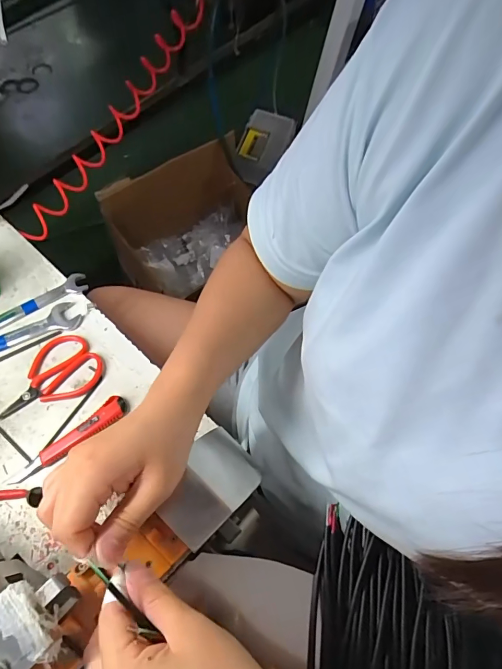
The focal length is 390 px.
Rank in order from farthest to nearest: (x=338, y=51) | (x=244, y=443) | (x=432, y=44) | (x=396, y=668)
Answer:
(x=338, y=51), (x=244, y=443), (x=396, y=668), (x=432, y=44)

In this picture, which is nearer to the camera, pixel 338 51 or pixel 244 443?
pixel 244 443

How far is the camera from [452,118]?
0.654 feet

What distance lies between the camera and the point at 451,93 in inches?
7.81

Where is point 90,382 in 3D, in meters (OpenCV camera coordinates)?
(-0.195, 0.060, 0.449)

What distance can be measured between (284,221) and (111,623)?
29.1 centimetres

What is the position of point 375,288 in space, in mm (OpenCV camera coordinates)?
(66, -21, 234)

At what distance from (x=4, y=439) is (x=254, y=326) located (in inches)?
12.20

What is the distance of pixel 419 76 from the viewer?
205 millimetres

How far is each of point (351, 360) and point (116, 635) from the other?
0.202 meters

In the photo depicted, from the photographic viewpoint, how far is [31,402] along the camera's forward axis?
1.390 feet

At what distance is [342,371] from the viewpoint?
0.827ft

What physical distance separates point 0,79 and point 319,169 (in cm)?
205.9

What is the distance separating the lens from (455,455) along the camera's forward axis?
206 millimetres

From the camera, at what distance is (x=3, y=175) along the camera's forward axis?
158.8 centimetres

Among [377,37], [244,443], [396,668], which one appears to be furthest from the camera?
[244,443]

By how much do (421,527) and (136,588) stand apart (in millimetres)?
168

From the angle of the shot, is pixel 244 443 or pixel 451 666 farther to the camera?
pixel 244 443

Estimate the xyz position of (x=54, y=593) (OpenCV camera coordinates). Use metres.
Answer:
(-0.126, 0.165, 0.211)

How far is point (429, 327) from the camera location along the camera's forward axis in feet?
0.686

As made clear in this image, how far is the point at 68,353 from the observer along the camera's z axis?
1.524 feet

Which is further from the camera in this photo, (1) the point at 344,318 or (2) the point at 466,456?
(1) the point at 344,318

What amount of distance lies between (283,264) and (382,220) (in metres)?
0.124
